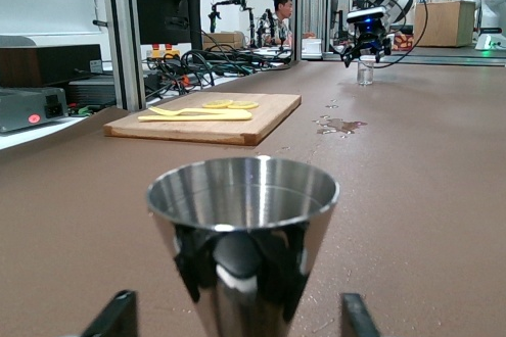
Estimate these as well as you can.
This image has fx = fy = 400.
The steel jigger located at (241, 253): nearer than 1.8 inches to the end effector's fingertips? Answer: No.
